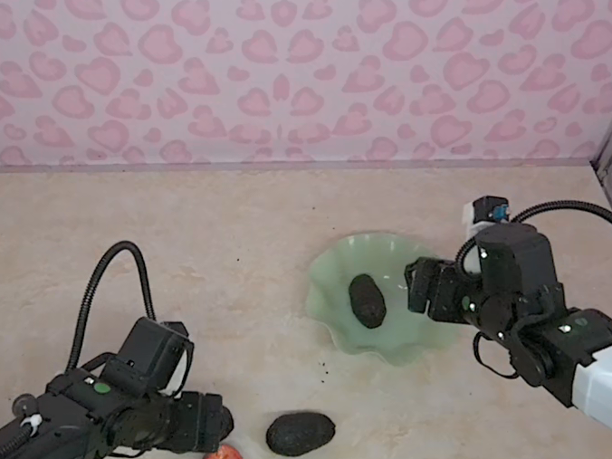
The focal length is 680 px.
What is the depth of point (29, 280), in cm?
108.7
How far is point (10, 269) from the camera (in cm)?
110.3
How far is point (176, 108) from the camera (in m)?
1.171
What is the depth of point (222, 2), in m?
1.027
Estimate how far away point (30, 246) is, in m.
1.130
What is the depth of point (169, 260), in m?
1.109
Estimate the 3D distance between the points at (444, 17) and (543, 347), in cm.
61.6
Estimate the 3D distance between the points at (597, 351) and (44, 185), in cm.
94.5
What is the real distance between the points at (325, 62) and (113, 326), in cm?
61.3
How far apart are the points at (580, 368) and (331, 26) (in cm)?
66.7
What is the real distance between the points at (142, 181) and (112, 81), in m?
0.192
